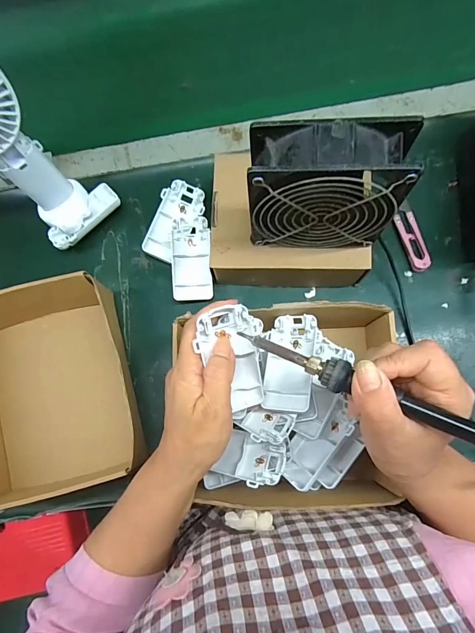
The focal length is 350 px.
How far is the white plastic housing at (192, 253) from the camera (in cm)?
41.0
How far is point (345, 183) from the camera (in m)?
0.28
